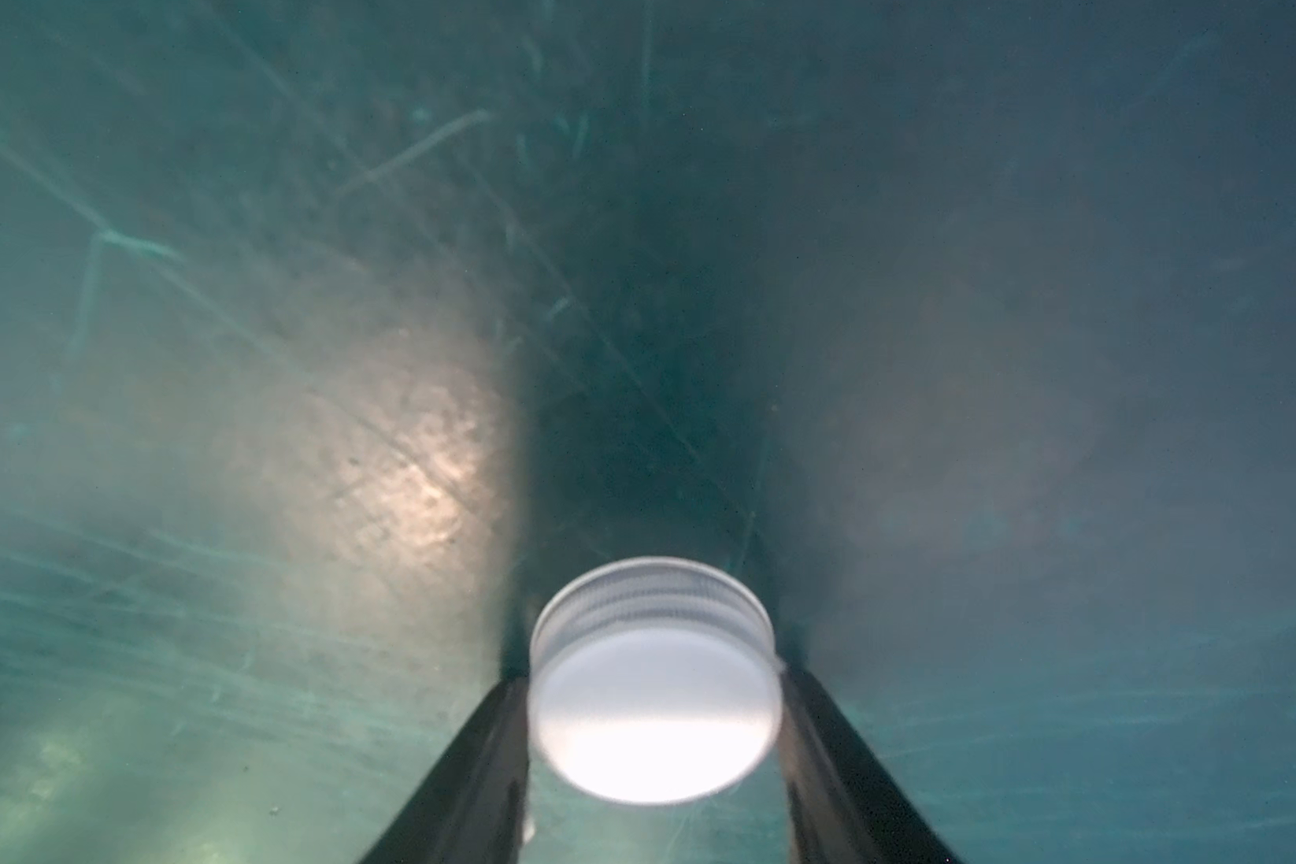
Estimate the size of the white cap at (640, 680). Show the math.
Physical size ≈ 3.6 cm
Edge pixels: (531, 680), (779, 680)
Apparent size = 779 - 531 = 248 px
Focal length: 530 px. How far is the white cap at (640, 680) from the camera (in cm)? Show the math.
Depth = focal length * physical size / apparent size = 530 * 3.6 / 248 = 7.7 cm
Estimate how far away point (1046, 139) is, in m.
0.056
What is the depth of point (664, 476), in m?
0.072
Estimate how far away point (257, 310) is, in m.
0.061
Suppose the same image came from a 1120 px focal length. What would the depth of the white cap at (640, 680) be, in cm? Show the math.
Depth = focal length * physical size / apparent size = 1120 * 3.6 / 248 = 16.3 cm
